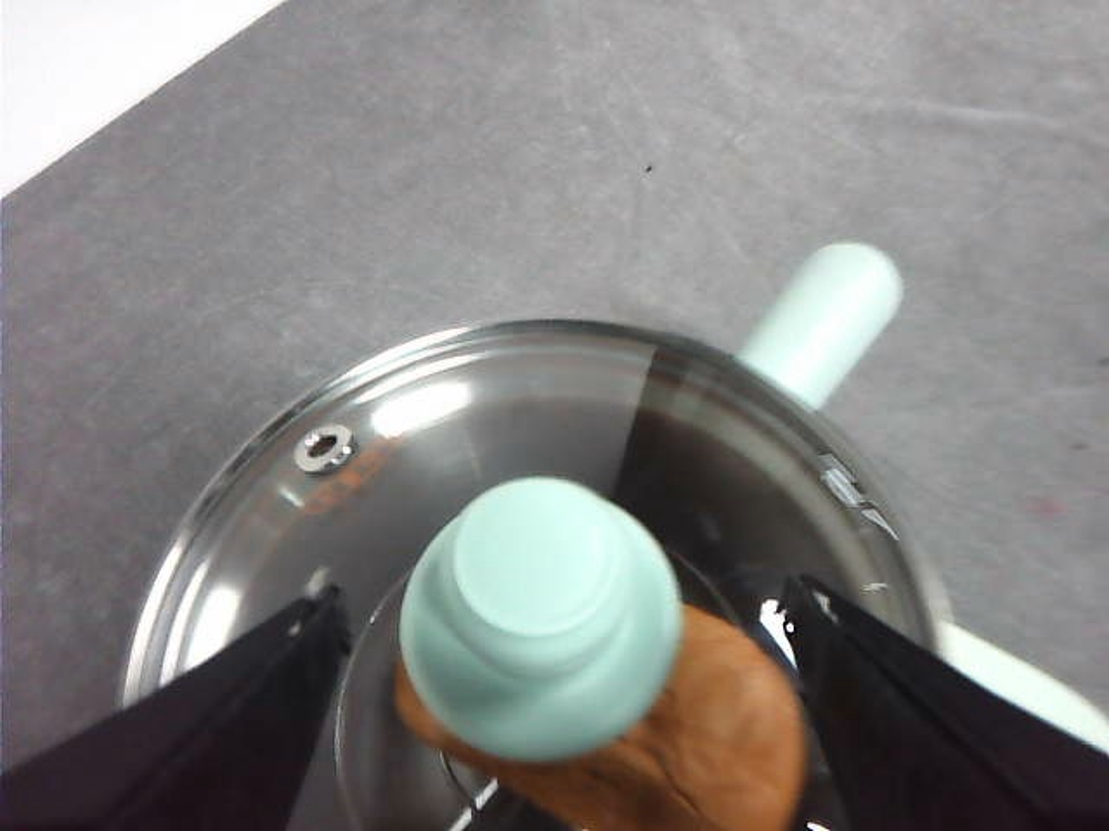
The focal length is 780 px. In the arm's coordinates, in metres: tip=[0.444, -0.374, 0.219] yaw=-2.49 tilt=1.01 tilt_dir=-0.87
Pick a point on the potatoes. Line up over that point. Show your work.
Potatoes: at (693, 745)
Going straight down, the gripper lands at: (573, 605)
Gap right in the image ≈ 0.020 m
Gap up in the image ≈ -0.012 m
Image right, in the arm's axes = (cos(yaw), sin(yaw)) = (cos(-2.49), sin(-2.49)) = (-0.795, -0.606)
Image up, in the arm's axes = (-sin(yaw), cos(yaw)) = (0.606, -0.795)
Move = gap right · image right + gap up · image up = 0.020 · (-0.795, -0.606) + (-0.012) · (0.606, -0.795) = (-0.023, -0.003) m
Goal = tip + move = (0.444, -0.374) + (-0.023, -0.003) = (0.421, -0.377) m
Distance to move = √((-0.023)² + (-0.003)²) = 0.023 m
Lined up already (within 0.02 m)? 0.023 ≥ 0.02, so no
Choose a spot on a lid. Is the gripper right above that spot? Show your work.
Lid: at (435, 452)
Going straight down, the gripper lands at: (573, 605)
Gap right in the image ≈ -0.035 m
Gap up in the image ≈ 0.054 m
Image right, in the arm's axes = (cos(yaw), sin(yaw)) = (cos(-2.49), sin(-2.49)) = (-0.795, -0.606)
Image up, in the arm's axes = (-sin(yaw), cos(yaw)) = (0.606, -0.795)
Move = gap right · image right + gap up · image up = -0.035 · (-0.795, -0.606) + 0.054 · (0.606, -0.795) = (0.061, -0.022) m
Goal = tip + move = (0.444, -0.374) + (0.061, -0.022) = (0.505, -0.396) m
Distance to move = √(0.061² + (-0.022)²) = 0.065 m
Lined up (within 0.02 m)? 0.065 ≥ 0.02, so no
